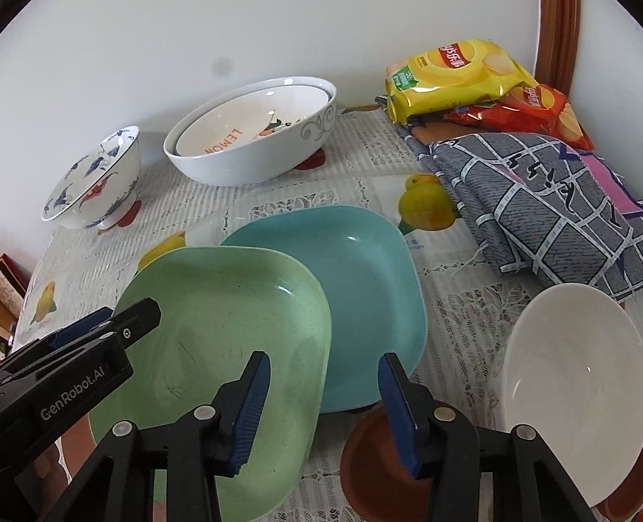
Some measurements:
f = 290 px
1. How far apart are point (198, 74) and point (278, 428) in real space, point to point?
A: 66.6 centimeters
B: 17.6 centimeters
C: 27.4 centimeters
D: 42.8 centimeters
D
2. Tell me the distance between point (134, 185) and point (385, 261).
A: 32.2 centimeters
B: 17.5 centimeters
A
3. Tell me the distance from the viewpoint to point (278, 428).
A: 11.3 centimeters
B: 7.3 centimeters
A
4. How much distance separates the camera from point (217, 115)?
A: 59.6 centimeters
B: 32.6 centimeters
B
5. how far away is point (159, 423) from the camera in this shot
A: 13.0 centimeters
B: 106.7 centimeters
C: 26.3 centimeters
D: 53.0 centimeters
A
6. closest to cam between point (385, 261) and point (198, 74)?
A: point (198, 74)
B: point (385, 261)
B
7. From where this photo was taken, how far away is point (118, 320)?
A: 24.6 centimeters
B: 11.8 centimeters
B
